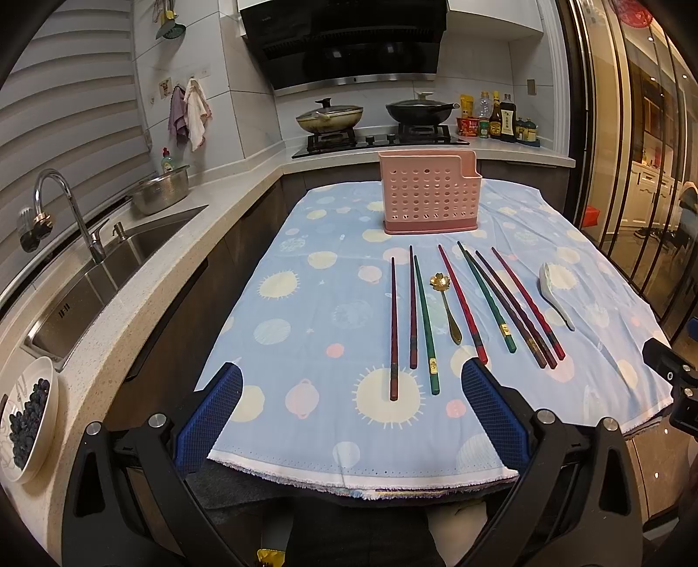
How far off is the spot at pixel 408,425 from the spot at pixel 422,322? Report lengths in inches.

I'd say 5.1 in.

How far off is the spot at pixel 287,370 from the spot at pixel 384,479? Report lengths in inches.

I'd say 6.0 in.

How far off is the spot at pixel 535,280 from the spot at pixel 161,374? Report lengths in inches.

I'd say 22.9 in.

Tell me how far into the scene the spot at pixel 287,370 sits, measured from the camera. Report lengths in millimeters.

It's about 271 mm away.

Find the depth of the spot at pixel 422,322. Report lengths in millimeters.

304 mm from the camera.

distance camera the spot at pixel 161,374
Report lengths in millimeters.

322 mm.

